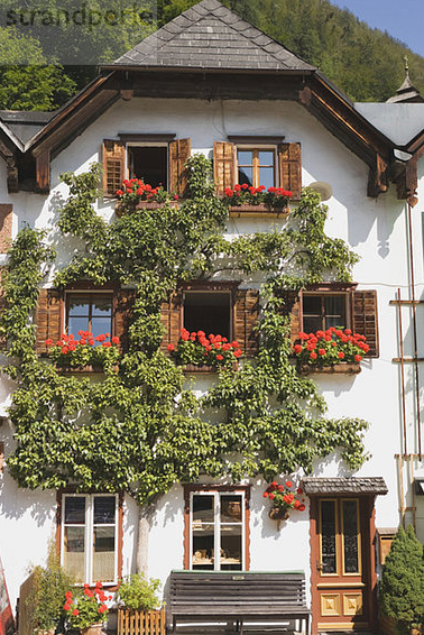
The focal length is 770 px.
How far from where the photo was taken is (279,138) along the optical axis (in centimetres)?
1485

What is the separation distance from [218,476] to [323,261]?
14.3 ft

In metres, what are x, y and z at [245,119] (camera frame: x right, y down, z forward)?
(0.64, -3.84, 14.95)

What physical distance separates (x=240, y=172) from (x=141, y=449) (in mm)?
5655

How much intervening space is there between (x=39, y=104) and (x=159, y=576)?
25194 mm

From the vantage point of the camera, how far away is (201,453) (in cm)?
1345

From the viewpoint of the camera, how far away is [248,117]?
14967 mm

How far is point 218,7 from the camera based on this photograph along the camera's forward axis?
15658 mm

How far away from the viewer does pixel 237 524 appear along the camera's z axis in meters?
13.7

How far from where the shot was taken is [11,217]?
14456 millimetres

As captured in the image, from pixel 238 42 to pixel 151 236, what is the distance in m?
4.35

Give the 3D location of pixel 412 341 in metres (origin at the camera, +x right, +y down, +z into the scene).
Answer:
(3.78, 0.46, 14.53)

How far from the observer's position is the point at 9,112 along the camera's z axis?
1580cm

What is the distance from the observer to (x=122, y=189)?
14.5 meters

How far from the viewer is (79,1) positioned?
41.5 meters

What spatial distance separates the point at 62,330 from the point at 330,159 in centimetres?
612

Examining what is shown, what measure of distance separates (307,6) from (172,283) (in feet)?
175

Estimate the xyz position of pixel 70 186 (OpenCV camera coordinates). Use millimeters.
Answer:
(-2694, -2481, 14613)
